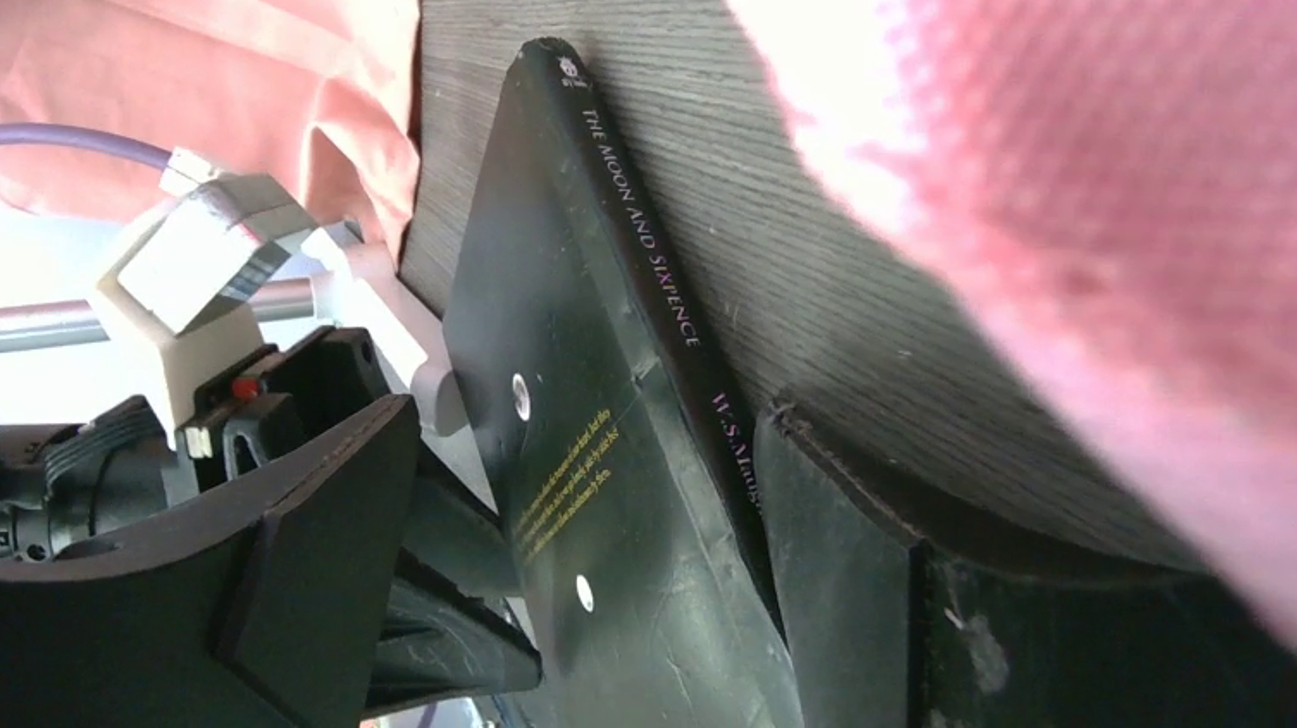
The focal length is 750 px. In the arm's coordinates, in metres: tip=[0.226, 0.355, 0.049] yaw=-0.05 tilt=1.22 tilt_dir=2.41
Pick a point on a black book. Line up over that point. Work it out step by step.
Black book: pixel (600, 391)
Spot straight below the gripper: (658, 401)
Error right in the picture ≈ -0.026 m
Error up in the picture ≈ -0.005 m
Picture right, in the arm's axes = (cos(yaw), sin(yaw)) = (cos(-0.05), sin(-0.05)) = (0.999, -0.050)
Picture up, in the arm's axes = (-sin(yaw), cos(yaw)) = (0.050, 0.999)
Move = error right × picture right + error up × picture up = -0.026 × (0.999, -0.050) + (-0.005) × (0.050, 0.999) = (-0.026, -0.004) m
Goal = tip + move = (0.226, 0.355) + (-0.026, -0.004) = (0.200, 0.351) m
Length of the move = √((-0.026)² + (-0.004)²) = 0.026 m
Lined up already (within 0.02 m)? 0.026 ≥ 0.02, so no
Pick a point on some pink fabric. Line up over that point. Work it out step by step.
Pink fabric: pixel (179, 23)
Spot straight below the gripper: (658, 401)
Error right in the picture ≈ -0.387 m
Error up in the picture ≈ 0.122 m
Picture right, in the arm's axes = (cos(yaw), sin(yaw)) = (cos(-0.05), sin(-0.05)) = (0.999, -0.050)
Picture up, in the arm's axes = (-sin(yaw), cos(yaw)) = (0.050, 0.999)
Move = error right × picture right + error up × picture up = -0.387 × (0.999, -0.050) + 0.122 × (0.050, 0.999) = (-0.381, 0.141) m
Goal = tip + move = (0.226, 0.355) + (-0.381, 0.141) = (-0.155, 0.496) m
Length of the move = √((-0.381)² + 0.141²) = 0.406 m
Lined up already (within 0.02 m)? 0.406 ≥ 0.02, so no
